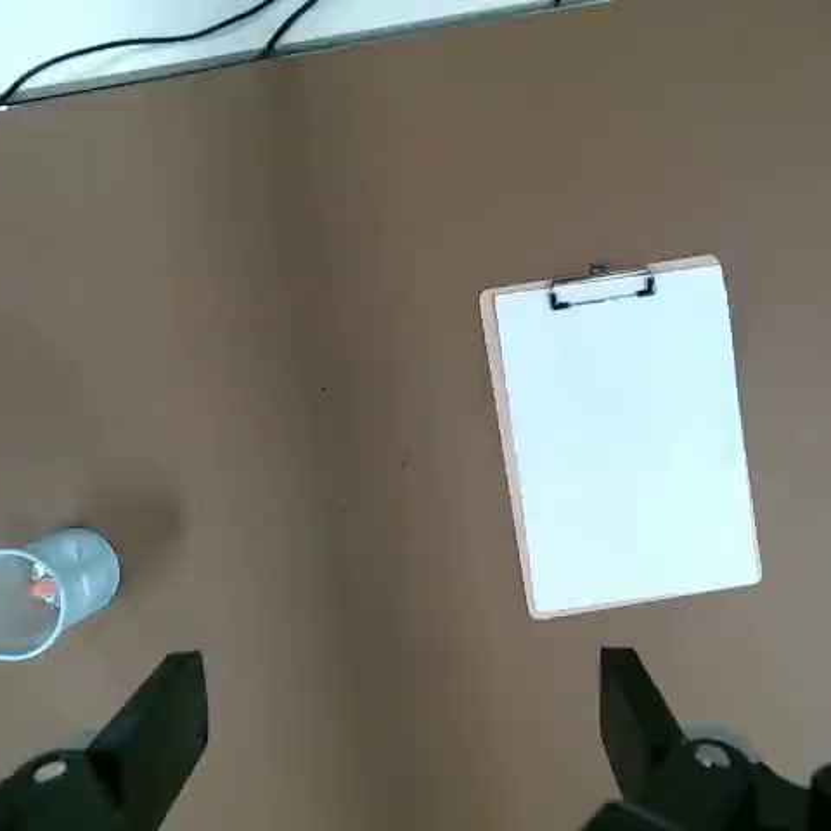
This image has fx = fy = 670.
Operator: What would you say the width of the white clipboard is?
Robot: 226mm
Operator: Give the depth of the white clipboard relative to the camera.
Robot: 621mm
Operator: In three-dimensional space, how far apart are the white clipboard near (625, 442) and the blue cup near (28, 598)?
Robot: 549mm
Operator: Camera distance of the blue cup?
Robot: 580mm
